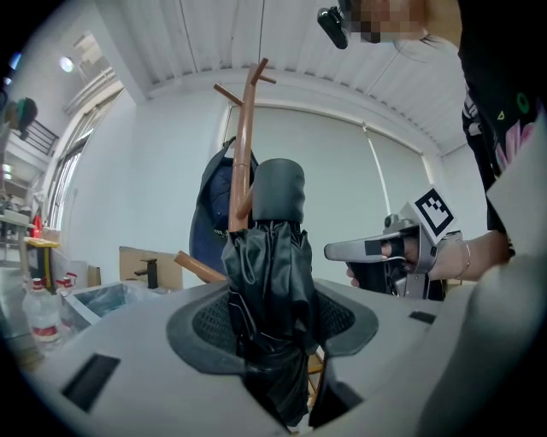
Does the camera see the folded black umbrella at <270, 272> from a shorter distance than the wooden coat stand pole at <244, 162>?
Yes.

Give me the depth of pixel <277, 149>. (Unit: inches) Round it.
Around 48 in.

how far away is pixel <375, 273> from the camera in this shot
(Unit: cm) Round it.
Around 16 cm.

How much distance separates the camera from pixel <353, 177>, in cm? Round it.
Around 126 cm.

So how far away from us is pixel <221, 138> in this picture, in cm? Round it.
Around 110 cm.

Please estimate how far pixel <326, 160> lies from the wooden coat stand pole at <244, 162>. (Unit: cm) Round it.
Around 132 cm.

